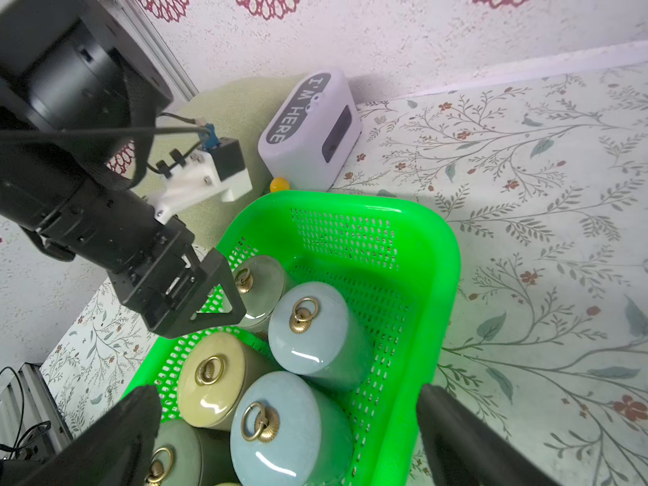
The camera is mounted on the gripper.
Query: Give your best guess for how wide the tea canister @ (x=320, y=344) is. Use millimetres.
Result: 76 mm
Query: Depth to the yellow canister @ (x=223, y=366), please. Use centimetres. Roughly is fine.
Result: 26 cm
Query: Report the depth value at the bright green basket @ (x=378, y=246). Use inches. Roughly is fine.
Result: 12 in
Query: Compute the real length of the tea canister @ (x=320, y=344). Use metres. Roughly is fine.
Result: 0.11 m
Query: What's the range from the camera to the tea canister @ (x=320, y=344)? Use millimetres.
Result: 231 mm
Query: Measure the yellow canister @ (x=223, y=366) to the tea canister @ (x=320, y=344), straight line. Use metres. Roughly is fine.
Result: 0.10 m
